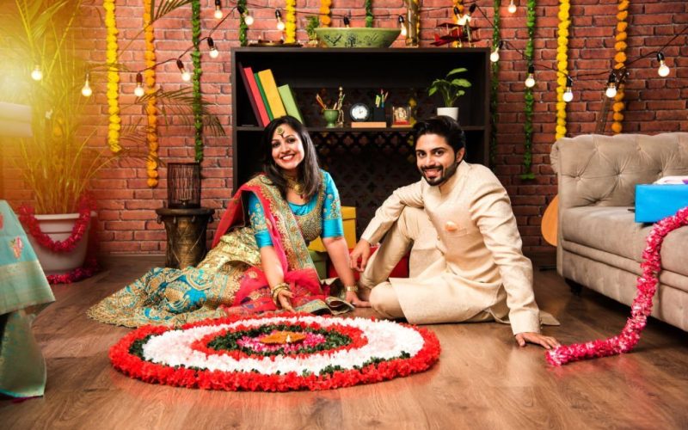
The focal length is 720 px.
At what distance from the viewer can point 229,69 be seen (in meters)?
5.02

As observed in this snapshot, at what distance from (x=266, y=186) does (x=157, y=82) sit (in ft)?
6.51

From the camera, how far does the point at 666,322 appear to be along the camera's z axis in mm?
2799

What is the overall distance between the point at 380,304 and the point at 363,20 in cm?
262

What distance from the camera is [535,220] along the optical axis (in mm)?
5195

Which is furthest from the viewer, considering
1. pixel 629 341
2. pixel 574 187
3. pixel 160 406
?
pixel 574 187

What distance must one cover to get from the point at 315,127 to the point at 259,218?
1328mm

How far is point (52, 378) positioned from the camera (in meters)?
2.29

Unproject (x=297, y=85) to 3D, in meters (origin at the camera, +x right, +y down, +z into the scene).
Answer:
(-0.32, -0.88, 4.91)

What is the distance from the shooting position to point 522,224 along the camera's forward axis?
17.0 feet

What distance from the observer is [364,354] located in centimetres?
239

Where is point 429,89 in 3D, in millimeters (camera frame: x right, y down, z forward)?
(577, -844, 4875)

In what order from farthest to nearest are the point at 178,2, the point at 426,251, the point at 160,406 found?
the point at 178,2 → the point at 426,251 → the point at 160,406

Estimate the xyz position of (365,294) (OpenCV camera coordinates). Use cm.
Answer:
(11, 39, 354)

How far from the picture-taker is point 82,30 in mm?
4961

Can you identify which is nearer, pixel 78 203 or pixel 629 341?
pixel 629 341

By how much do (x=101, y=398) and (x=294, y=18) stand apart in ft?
11.4

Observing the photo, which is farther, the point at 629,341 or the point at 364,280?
the point at 364,280

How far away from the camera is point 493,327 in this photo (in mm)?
3000

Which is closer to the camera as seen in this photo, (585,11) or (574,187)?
(574,187)

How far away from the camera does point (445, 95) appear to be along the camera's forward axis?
468cm

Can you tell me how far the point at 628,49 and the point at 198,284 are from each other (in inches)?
140

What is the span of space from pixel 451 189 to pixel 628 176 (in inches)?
53.6
